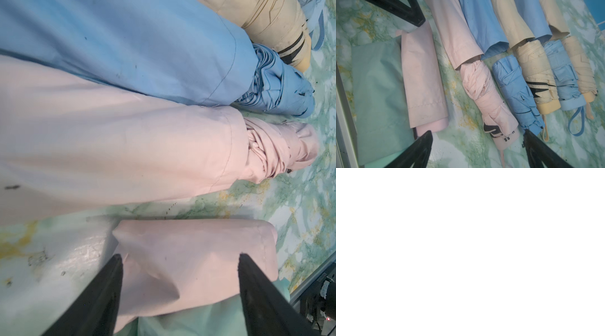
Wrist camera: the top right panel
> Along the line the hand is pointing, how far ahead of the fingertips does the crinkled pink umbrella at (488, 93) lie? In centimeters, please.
8.0 cm.
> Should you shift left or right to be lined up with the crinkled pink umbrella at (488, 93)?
Right.
